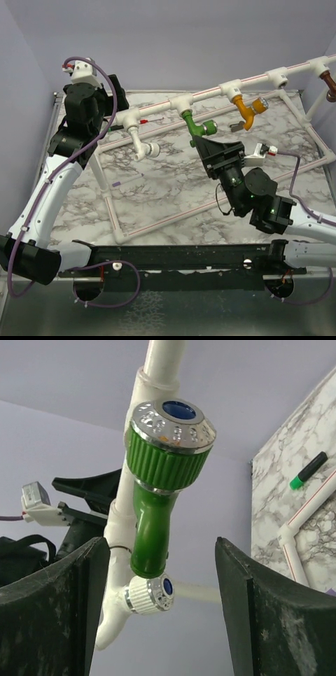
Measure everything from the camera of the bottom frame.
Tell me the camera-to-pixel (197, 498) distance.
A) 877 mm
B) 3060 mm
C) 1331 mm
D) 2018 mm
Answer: A)
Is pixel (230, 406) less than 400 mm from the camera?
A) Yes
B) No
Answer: B)
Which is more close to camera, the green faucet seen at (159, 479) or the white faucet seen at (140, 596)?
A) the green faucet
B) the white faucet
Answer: A)
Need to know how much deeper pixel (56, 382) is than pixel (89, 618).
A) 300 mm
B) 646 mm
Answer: B)
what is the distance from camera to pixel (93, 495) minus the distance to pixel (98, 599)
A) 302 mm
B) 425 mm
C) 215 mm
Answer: C)
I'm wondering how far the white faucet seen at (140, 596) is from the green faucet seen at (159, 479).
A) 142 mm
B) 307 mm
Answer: A)
